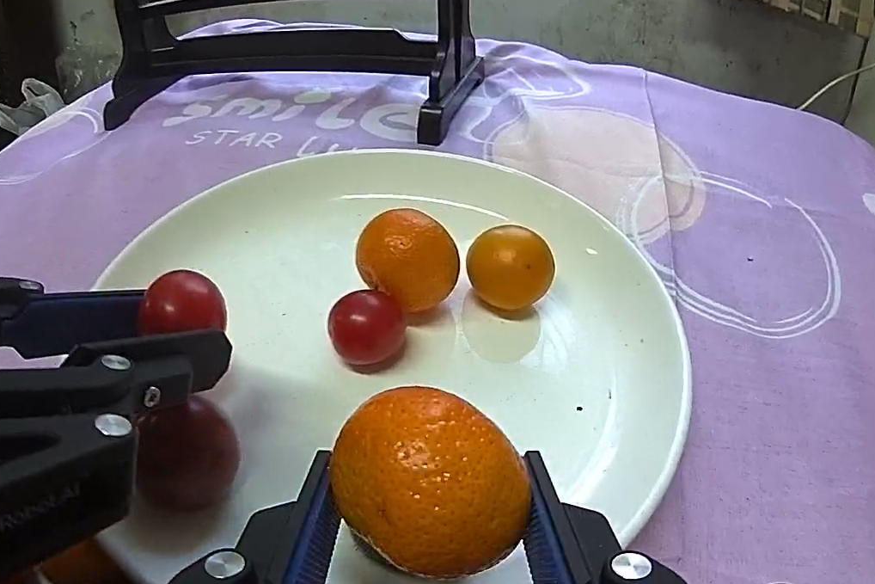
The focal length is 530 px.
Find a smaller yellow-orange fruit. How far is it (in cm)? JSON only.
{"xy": [510, 266], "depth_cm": 22.1}
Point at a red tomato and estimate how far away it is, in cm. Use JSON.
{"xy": [366, 326], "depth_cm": 20.3}
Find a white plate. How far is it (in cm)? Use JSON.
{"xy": [273, 226], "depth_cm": 27.6}
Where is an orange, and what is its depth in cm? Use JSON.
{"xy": [429, 480], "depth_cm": 9.3}
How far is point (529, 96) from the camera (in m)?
0.410
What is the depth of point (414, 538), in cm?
9.1
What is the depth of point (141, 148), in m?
0.374
